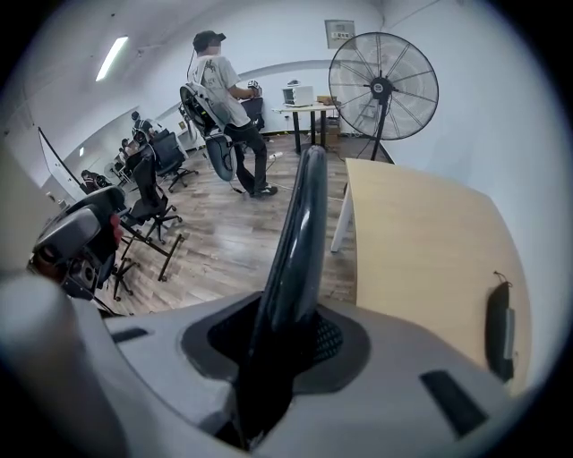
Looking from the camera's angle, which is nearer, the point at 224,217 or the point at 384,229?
the point at 384,229

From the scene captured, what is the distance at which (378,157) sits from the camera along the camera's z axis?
69.27 inches

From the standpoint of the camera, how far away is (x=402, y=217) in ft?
1.070

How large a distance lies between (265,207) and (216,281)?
926 mm

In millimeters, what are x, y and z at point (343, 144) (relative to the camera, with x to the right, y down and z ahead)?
(1214, -1586, 2125)

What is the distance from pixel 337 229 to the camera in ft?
2.835

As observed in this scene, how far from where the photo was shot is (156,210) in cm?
132.2

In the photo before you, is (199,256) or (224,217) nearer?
(199,256)

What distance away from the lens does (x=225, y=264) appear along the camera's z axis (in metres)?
1.191

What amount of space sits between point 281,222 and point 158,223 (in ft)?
5.618

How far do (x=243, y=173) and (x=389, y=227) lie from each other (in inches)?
59.60

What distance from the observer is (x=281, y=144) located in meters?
2.439

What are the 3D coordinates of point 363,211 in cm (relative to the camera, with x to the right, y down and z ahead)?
(25.6, -5.3, 36.1)

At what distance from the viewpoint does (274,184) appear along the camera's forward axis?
1.718m

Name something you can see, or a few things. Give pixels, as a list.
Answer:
- standing fan (383, 86)
- backrest (301, 223)
- person (224, 98)

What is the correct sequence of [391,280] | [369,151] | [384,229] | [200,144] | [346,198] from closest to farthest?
[391,280]
[384,229]
[346,198]
[369,151]
[200,144]

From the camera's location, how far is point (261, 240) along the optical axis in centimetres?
127.4

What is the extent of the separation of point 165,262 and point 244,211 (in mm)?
1081
